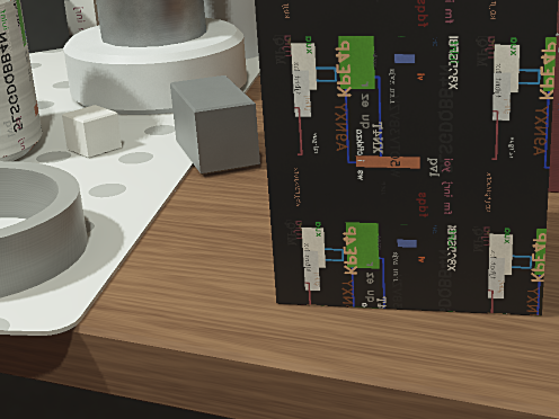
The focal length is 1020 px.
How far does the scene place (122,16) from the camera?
1.971 ft

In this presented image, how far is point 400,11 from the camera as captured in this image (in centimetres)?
32.7

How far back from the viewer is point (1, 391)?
157.0cm

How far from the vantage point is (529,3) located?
317 mm

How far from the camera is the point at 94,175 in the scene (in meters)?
0.51

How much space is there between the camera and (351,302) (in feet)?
1.22

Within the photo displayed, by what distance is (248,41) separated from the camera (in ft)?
2.31

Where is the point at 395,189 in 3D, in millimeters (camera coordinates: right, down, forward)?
(40, -7, 351)

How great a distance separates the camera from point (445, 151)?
1.122 feet

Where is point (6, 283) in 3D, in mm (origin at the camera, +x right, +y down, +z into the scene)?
(-103, 28, 396)

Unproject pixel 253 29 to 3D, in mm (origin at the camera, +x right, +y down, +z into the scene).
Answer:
(-18, -122, 702)

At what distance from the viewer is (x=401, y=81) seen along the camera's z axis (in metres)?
0.34
